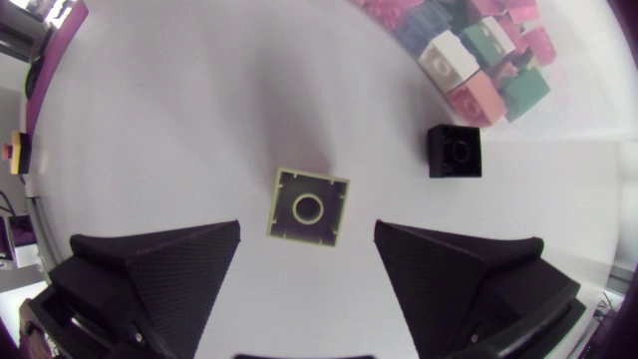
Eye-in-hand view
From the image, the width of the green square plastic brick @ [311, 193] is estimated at three centimetres.
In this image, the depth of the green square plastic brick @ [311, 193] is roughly ten centimetres.
